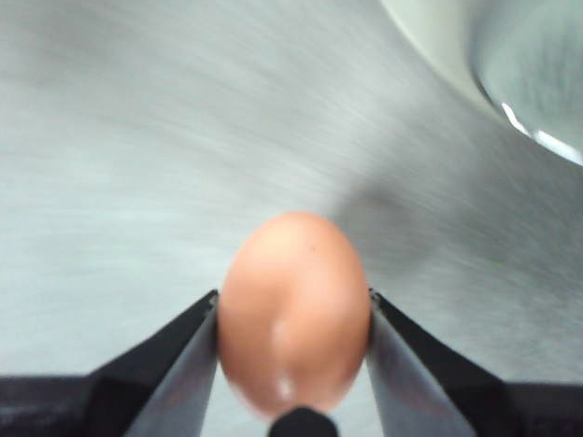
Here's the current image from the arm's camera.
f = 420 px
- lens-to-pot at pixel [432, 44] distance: 183 mm
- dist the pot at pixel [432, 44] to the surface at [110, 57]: 153 mm
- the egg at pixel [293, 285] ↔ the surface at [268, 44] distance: 136 mm
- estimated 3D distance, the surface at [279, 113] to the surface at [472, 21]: 91 mm
